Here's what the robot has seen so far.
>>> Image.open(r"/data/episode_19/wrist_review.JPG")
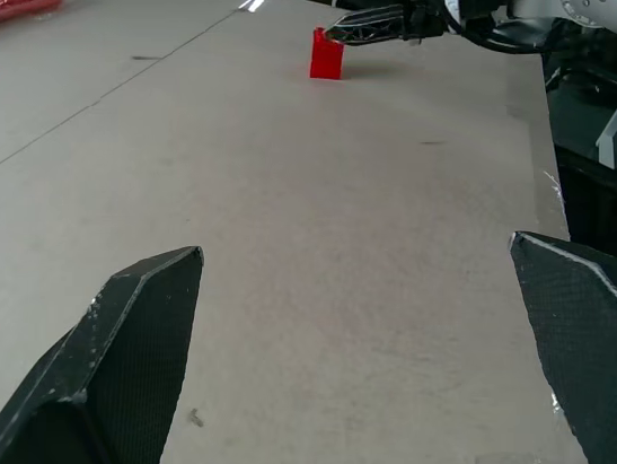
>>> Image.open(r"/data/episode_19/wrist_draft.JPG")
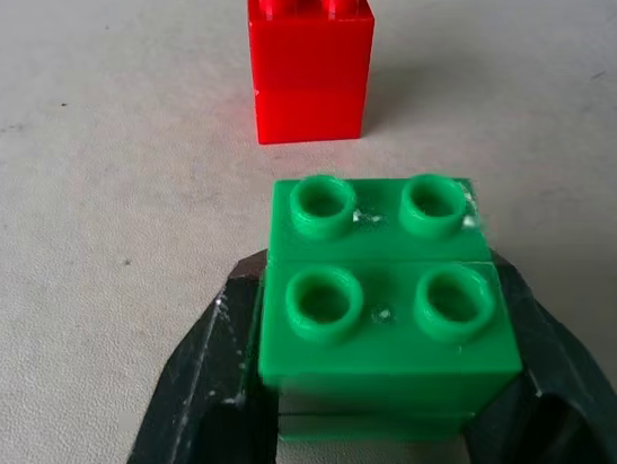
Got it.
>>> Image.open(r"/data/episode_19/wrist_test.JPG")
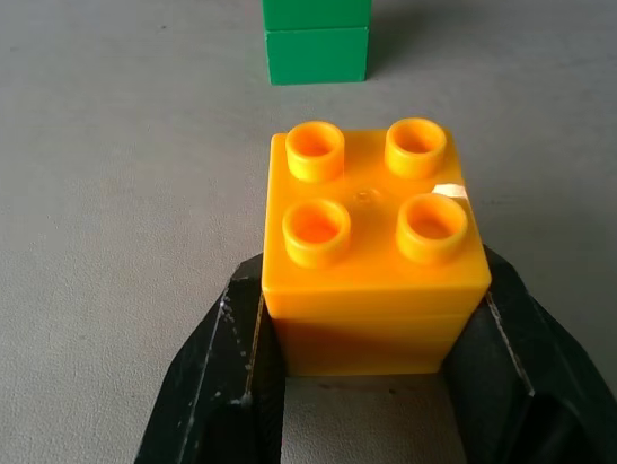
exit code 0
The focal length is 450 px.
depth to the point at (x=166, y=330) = 9 cm.
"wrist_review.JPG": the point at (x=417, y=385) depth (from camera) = 21 cm.
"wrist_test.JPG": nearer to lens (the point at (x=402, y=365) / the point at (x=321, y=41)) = The point at (x=402, y=365).
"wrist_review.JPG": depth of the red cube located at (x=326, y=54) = 43 cm.
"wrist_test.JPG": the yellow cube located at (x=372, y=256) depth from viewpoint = 7 cm.
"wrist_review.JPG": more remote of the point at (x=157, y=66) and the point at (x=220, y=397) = The point at (x=157, y=66).
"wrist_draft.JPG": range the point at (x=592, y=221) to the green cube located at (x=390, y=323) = 8 cm.
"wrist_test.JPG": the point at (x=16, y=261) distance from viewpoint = 11 cm.
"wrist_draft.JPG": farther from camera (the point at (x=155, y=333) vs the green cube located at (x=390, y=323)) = The point at (x=155, y=333).
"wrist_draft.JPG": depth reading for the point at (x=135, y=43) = 17 cm.
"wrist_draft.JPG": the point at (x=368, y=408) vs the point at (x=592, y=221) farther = The point at (x=592, y=221).
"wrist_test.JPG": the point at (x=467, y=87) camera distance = 14 cm.
